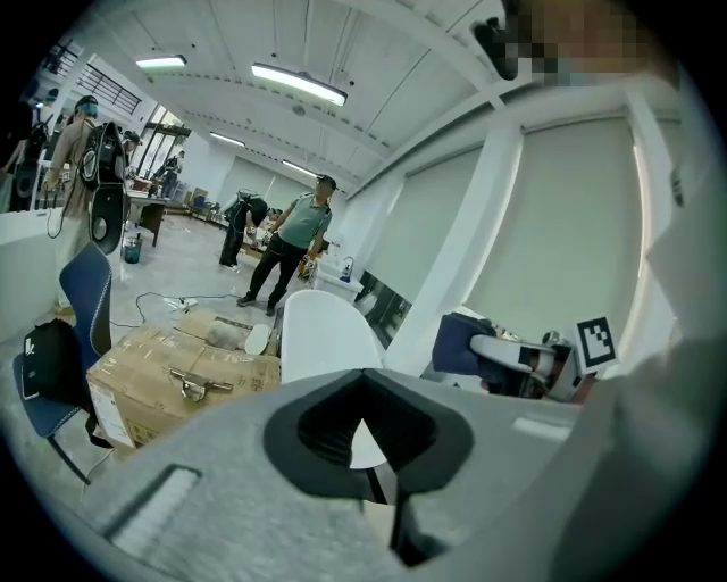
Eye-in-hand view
Can you tell me whether pixel (484, 342) or pixel (389, 441) is closer to the camera?
=> pixel (389, 441)
Looking at this photo, what's the depth of pixel (452, 179)? (Unit: cm)
=> 138.7
Pixel (518, 260) is how far from the camera? (Unit: cm)
=> 69.6
how far apart pixel (389, 441) and pixel (452, 179)
(Unit: cm)
=> 193.3
What's the camera depth reading for pixel (432, 181)? (Unit: cm)
=> 169.4
Estimate depth: pixel (416, 404). (Unit: cm)
=> 6.5
